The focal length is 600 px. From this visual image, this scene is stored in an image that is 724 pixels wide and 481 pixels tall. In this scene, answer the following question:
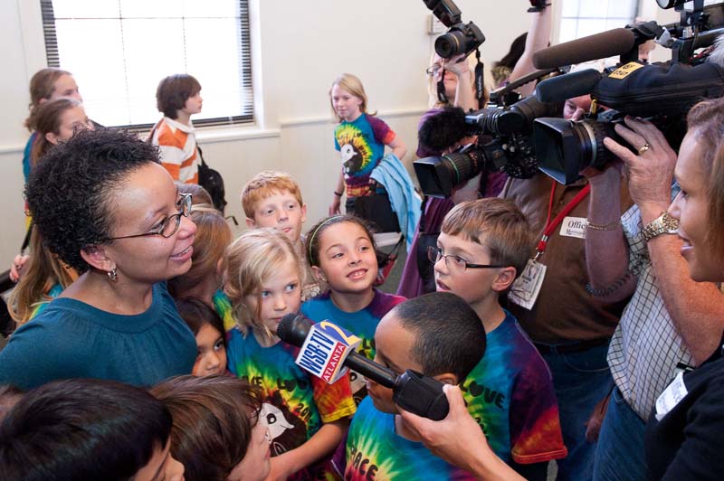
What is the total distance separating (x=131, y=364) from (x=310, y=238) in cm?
69

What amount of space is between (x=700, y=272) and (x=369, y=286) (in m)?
0.86

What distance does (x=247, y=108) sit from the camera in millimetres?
4543

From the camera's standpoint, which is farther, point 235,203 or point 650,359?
point 235,203

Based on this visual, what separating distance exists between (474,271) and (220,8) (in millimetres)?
3522

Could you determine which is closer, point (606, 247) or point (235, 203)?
point (606, 247)

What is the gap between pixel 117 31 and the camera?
3953 mm

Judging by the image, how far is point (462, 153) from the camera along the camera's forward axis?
1623mm

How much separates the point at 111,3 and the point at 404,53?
2.22 meters

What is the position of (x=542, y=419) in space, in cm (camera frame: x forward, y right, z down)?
(124, 38, 37)

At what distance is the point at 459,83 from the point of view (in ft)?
7.46

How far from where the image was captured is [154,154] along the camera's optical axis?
3.94 feet

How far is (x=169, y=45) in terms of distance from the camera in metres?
4.17

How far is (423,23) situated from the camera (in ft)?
16.1

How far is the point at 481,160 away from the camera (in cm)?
159

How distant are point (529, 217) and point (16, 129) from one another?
3.23m

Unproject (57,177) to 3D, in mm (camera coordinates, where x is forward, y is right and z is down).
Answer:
(1070, -547, -113)

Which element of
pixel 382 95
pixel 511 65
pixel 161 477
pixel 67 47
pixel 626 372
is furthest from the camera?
pixel 382 95

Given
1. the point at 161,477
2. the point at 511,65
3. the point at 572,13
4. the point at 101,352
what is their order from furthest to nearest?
the point at 572,13 → the point at 511,65 → the point at 101,352 → the point at 161,477

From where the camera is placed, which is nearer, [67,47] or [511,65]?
[511,65]

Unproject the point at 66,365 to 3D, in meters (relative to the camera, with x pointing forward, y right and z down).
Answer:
(1.03, -0.51, 0.22)

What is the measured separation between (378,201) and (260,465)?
8.44 feet

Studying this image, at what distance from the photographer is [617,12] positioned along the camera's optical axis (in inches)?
251
